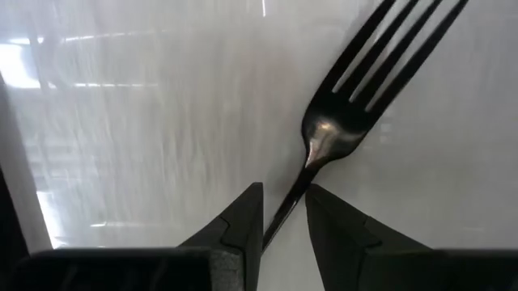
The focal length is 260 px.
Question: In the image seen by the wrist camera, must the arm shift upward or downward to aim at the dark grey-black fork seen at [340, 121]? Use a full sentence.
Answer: In the gripper's camera frame, the direction toward the dark grey-black fork seen at [340, 121] is up.

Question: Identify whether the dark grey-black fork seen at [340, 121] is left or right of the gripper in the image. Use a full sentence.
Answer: The side of the gripper that the dark grey-black fork seen at [340, 121] is on is the right.

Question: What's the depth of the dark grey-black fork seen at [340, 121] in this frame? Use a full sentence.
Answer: The camera is separated from the dark grey-black fork seen at [340, 121] by 0.098 m.

